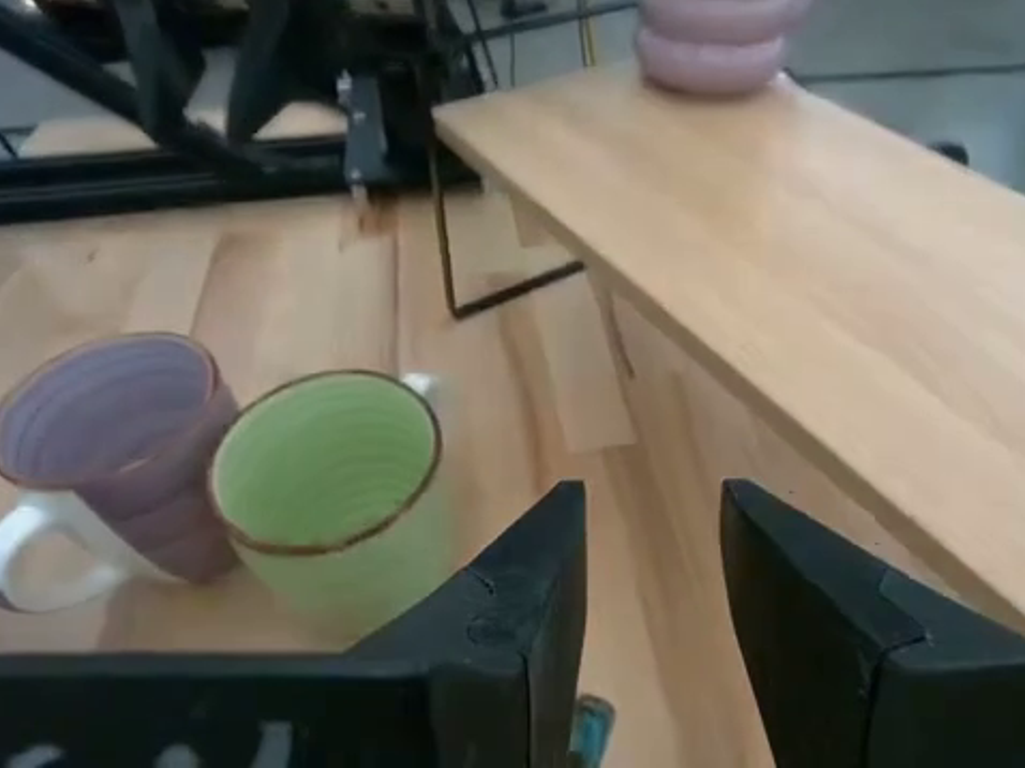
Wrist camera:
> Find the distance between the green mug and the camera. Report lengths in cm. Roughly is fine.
31
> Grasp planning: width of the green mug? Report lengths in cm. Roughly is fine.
8
